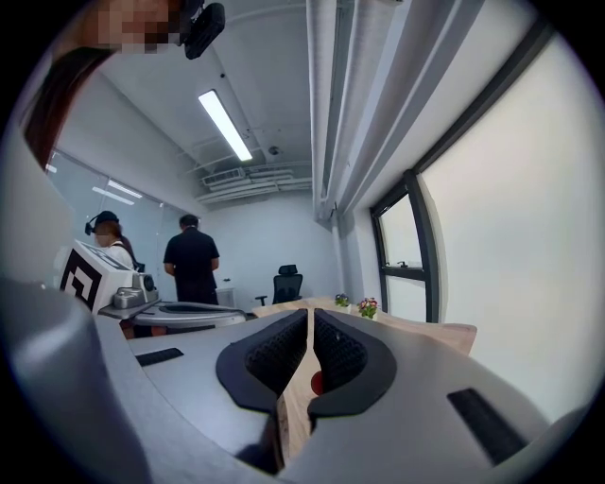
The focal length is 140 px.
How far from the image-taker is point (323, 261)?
9.770 ft

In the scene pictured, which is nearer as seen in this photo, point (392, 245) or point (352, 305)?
point (352, 305)

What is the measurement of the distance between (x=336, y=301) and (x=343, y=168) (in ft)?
3.976

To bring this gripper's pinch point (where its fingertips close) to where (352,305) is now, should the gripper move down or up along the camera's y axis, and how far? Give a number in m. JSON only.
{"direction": "down", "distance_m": 0.469}

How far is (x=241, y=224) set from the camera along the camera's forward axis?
125.01 inches

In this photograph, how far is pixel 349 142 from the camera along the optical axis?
971mm

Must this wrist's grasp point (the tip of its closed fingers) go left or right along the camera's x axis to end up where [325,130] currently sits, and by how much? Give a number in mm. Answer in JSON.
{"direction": "right", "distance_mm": 132}

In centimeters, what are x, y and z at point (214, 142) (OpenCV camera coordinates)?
(-178.1, -185.4, 208.6)

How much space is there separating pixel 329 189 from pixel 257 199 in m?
2.140

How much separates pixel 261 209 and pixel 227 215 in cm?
91.3

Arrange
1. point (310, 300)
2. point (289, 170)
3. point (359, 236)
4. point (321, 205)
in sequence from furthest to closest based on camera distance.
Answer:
1. point (289, 170)
2. point (321, 205)
3. point (359, 236)
4. point (310, 300)

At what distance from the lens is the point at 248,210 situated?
127.42 inches

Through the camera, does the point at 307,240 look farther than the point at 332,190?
Yes

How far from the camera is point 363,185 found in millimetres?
1463

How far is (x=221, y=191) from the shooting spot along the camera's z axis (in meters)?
2.837

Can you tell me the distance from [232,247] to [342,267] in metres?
2.489

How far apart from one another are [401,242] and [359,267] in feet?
2.311

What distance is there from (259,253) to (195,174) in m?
2.551

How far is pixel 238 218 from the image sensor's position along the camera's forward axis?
3.204 m

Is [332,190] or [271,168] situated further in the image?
[271,168]

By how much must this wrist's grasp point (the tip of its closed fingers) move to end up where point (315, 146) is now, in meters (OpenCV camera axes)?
(0.062, -0.808, 0.912)

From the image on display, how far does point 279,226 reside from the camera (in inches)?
123.50

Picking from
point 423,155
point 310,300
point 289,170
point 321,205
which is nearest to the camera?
point 423,155

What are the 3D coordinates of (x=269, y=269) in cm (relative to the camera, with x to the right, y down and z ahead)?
(-82.7, 64.1, 296.8)

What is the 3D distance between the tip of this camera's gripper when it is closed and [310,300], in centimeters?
142.4

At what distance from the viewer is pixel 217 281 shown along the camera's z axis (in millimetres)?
2948

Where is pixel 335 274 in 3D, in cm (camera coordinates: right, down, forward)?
(56.4, 72.6, 292.1)
